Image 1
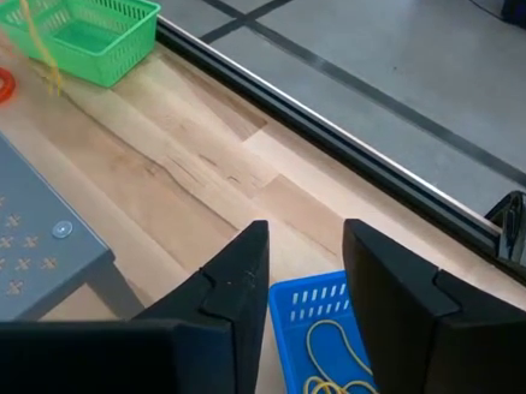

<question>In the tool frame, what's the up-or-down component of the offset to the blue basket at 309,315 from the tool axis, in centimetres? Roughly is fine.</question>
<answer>Go 15 cm down.</answer>
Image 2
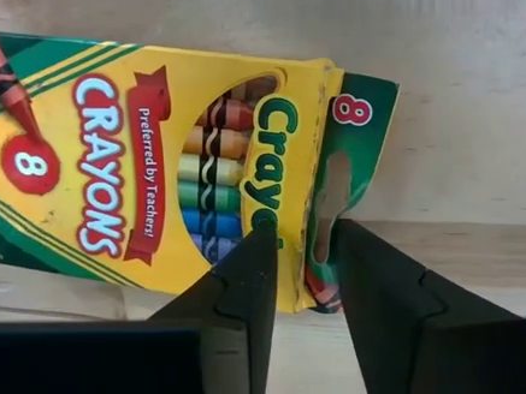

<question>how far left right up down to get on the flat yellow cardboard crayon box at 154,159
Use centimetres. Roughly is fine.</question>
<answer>4 cm left and 2 cm up, roughly.</answer>
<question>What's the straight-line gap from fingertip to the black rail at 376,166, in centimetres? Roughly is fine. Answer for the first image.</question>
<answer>29 cm, roughly.</answer>
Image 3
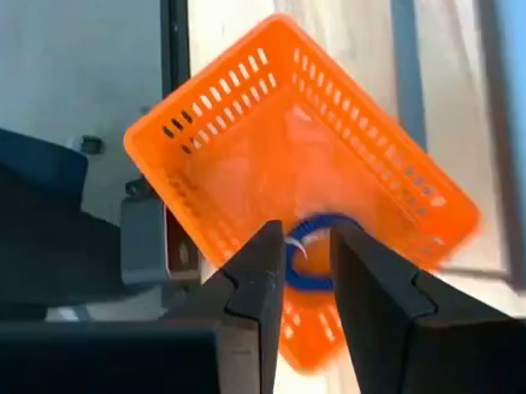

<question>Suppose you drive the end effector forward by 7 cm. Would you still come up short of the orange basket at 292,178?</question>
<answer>yes</answer>
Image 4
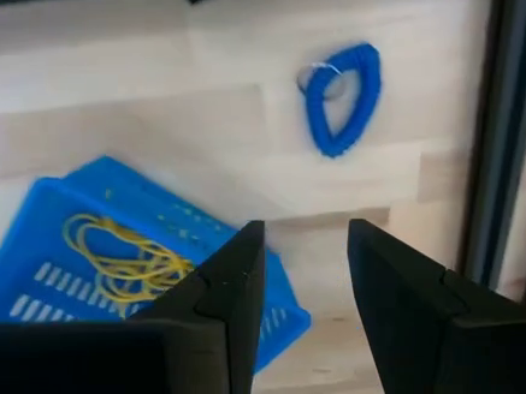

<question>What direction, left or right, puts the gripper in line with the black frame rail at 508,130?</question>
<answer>Looks like right.</answer>
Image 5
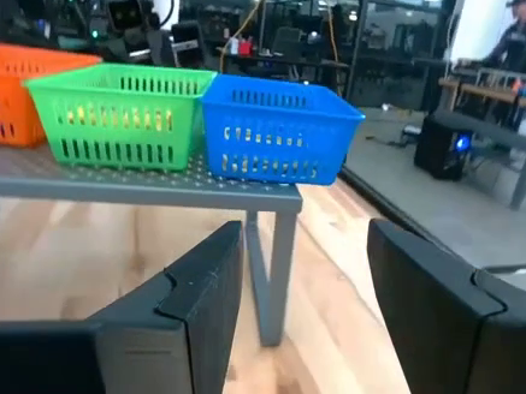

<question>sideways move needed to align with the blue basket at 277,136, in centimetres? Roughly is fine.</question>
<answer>For the blue basket at 277,136: 1 cm left.</answer>
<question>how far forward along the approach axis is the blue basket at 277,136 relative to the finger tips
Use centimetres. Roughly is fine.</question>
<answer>I'd say 16 cm.</answer>
